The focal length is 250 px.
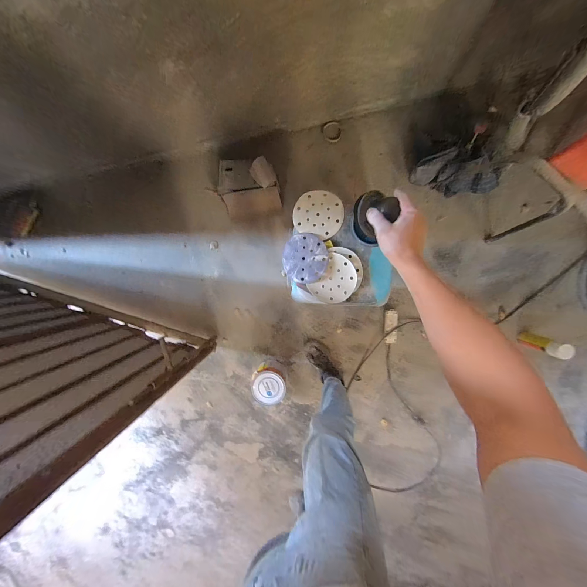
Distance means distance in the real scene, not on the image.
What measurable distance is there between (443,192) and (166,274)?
1.337m

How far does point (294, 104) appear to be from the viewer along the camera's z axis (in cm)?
100.6

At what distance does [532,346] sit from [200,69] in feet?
5.389

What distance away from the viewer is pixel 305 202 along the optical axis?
73.1 cm

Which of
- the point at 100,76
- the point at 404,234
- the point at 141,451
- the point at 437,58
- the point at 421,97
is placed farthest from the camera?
the point at 141,451

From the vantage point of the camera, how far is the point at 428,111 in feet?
3.414

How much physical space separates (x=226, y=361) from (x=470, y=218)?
1314 mm

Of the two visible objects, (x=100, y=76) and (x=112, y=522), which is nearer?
(x=100, y=76)

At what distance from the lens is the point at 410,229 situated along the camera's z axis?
42.7cm

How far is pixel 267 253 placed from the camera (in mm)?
1230

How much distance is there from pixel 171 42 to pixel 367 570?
1232 millimetres

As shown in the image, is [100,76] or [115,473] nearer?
[100,76]

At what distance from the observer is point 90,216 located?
1.214m

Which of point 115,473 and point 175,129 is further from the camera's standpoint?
point 115,473

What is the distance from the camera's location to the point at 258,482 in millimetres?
1351

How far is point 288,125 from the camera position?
1.100 metres

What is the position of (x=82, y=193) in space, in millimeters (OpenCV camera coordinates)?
(-946, -449, 1135)

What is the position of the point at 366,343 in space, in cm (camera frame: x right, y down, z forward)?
(34.8, 24.0, 121.1)

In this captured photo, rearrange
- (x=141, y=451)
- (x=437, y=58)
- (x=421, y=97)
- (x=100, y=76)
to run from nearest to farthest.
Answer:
1. (x=100, y=76)
2. (x=437, y=58)
3. (x=421, y=97)
4. (x=141, y=451)

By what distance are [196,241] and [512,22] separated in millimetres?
1417

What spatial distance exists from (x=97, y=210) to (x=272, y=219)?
836 millimetres

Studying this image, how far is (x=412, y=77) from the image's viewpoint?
971 mm

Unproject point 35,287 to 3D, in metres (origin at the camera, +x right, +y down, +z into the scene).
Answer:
(-1.351, -0.034, 1.322)
